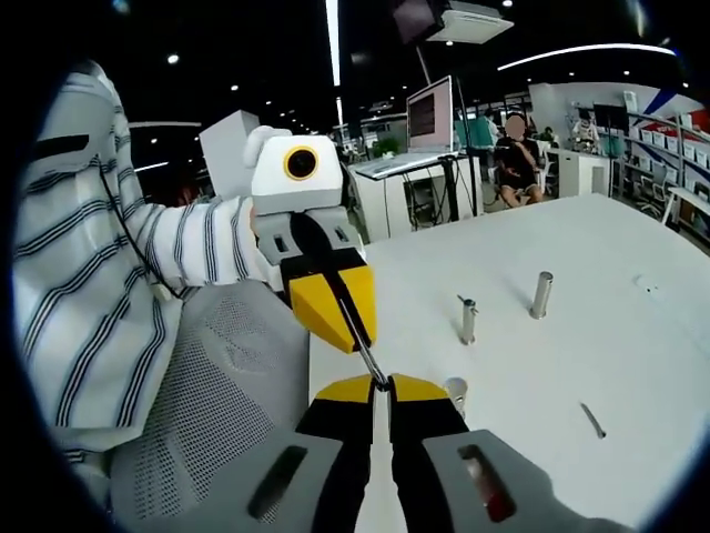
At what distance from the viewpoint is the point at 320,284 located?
0.126 metres

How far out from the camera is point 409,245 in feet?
1.754

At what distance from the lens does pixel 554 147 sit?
9.061 feet

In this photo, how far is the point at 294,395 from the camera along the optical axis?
0.265 meters

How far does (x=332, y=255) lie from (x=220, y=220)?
8.12 inches

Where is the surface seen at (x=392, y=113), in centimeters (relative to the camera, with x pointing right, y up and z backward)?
(48.0, 351.6, -438.1)

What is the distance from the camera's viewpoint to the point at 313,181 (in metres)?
0.170

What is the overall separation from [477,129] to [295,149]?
1878 millimetres

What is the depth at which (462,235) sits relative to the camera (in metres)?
0.518

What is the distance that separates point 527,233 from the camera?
46.0 centimetres

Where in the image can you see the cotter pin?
(366, 353)

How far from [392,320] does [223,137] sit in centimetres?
444.0

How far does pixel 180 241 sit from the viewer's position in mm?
240

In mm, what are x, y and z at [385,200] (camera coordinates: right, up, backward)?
(132, 629, -2010)

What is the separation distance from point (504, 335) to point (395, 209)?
73.72 inches

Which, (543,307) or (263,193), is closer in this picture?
(263,193)

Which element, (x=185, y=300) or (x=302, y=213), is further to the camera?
(x=185, y=300)

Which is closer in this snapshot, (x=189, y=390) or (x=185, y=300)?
(x=189, y=390)
